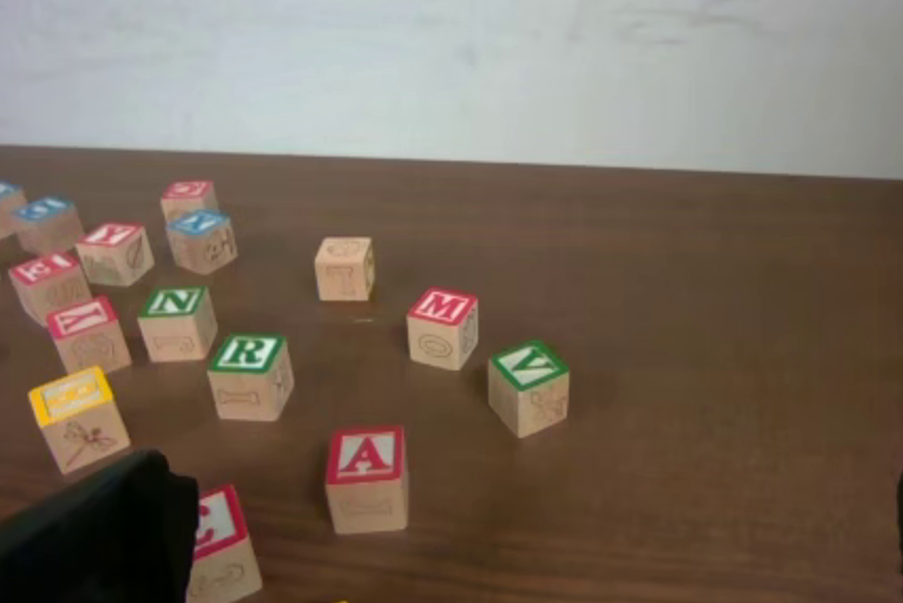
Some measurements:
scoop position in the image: no scoop in this image
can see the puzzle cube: nope
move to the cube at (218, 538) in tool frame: 108 millimeters left, then 131 millimeters down, then 109 millimeters forward
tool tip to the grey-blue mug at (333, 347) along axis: not in this picture
